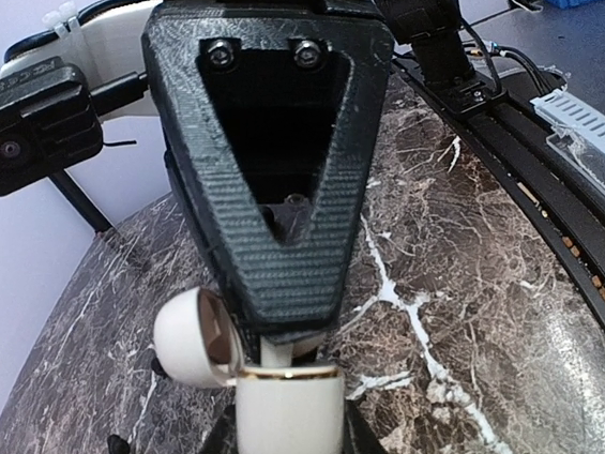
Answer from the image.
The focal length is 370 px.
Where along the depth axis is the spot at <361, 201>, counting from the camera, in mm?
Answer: 73 mm.
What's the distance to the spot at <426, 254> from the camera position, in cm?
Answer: 25.2 cm.
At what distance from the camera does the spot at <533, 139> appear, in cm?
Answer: 27.1 cm.
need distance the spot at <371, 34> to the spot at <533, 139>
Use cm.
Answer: 26.2 cm.
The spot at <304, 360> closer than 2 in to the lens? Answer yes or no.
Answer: No.
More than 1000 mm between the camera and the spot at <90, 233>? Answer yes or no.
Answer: No.
